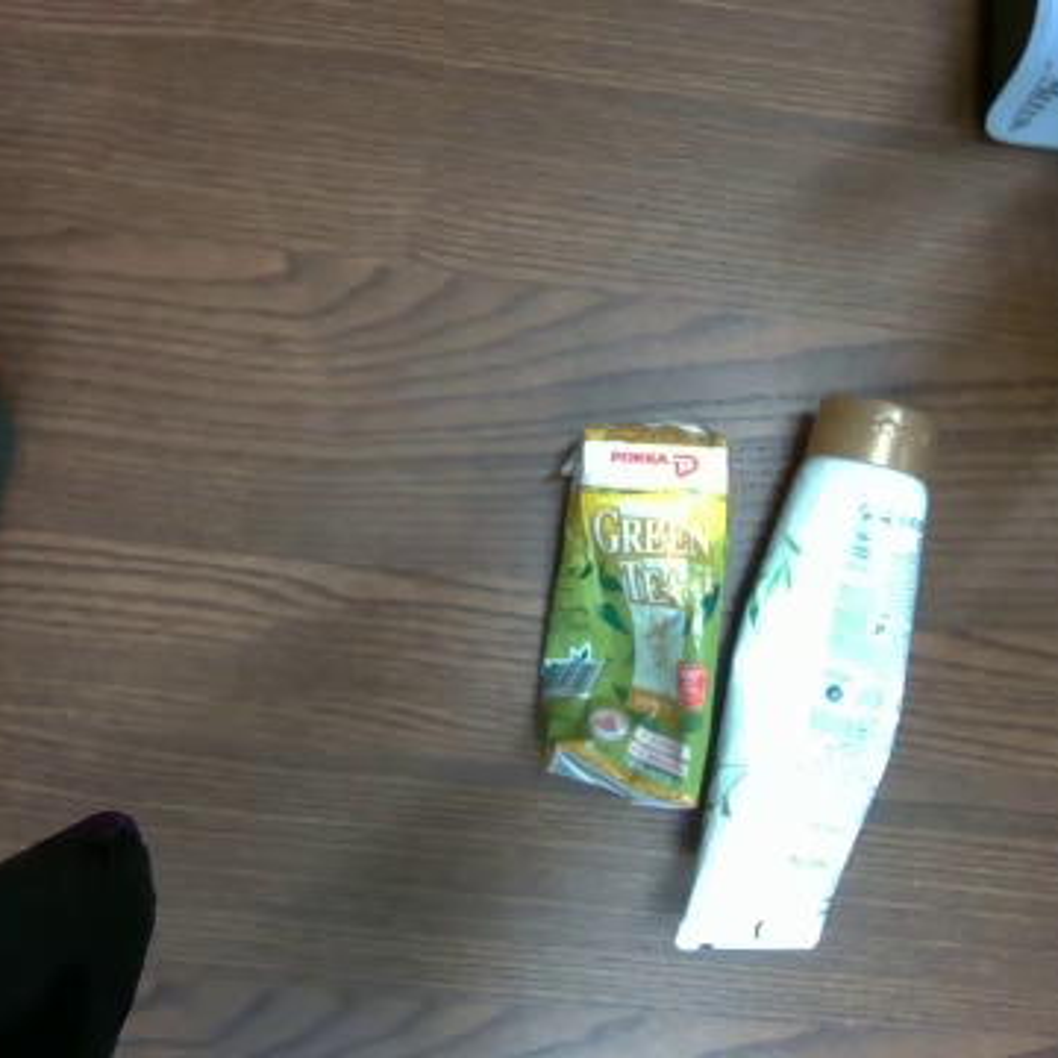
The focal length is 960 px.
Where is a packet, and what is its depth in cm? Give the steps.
Location: (636, 615)
Edge pixels: (615, 793), (658, 425)
Apparent span = sqrt((658 - 615)^2 + (793 - 425)^2) = 371 px
Physical span: about 13.2 cm
Depth = focal length * physical span / apparent span = 960 * 13.2 / 371 = 34.2 cm
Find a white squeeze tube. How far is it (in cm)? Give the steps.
Location: (824, 633)
Edge pixels: (764, 946), (872, 401)
Apparent span = sqrt((872 - 764)^2 + (946 - 401)^2) = 556 px
Physical span: about 20.5 cm
Depth = focal length * physical span / apparent span = 960 * 20.5 / 556 = 35.4 cm
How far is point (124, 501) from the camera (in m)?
0.368
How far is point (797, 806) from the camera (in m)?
0.345
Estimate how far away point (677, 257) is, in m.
0.397
